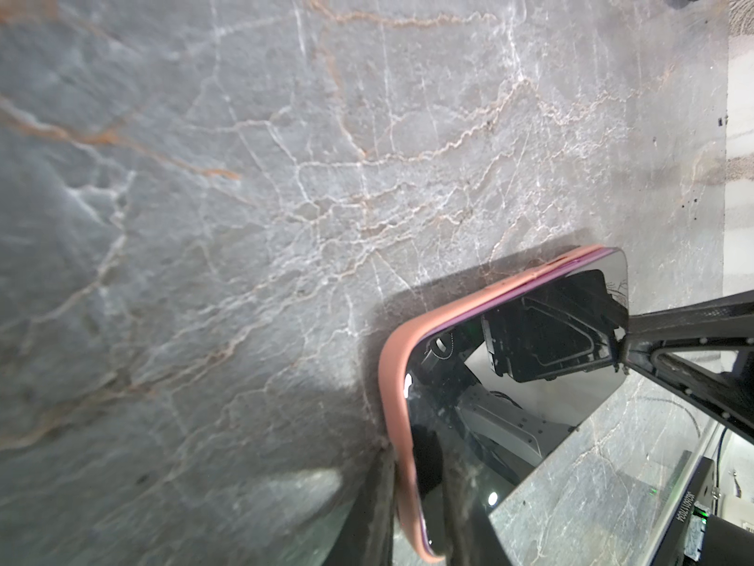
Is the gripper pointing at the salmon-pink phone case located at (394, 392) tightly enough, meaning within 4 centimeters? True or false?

true

